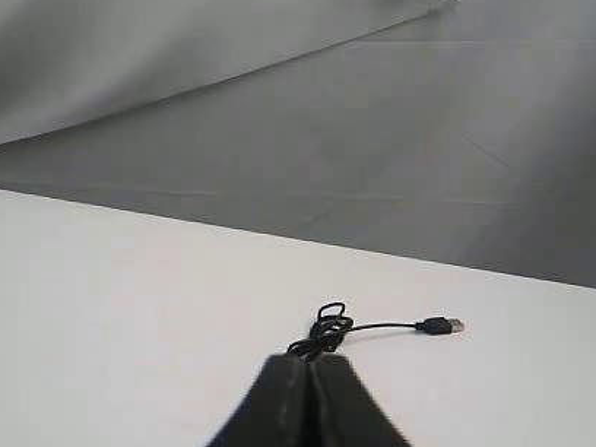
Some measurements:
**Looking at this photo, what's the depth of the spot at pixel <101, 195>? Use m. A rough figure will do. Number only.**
1.15

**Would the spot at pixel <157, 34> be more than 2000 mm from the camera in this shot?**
no

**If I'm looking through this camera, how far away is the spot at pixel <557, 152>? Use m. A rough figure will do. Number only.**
1.00

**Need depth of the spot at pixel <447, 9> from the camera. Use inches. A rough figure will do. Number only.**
38

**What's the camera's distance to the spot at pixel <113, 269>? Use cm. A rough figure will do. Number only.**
61

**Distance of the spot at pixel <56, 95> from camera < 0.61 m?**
no

